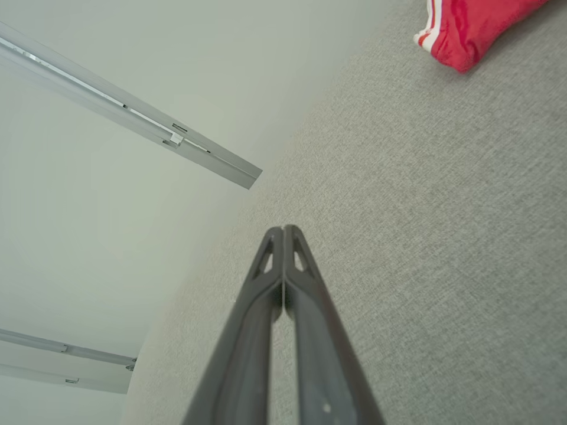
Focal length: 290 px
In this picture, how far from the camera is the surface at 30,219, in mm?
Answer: 770 mm
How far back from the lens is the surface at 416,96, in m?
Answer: 0.224 m
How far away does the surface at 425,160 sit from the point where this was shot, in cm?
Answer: 19.2 cm
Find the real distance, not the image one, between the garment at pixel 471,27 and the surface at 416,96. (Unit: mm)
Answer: 54 mm
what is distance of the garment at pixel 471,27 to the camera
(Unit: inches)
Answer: 7.0 in
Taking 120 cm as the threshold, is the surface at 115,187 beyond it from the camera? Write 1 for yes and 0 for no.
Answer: 0
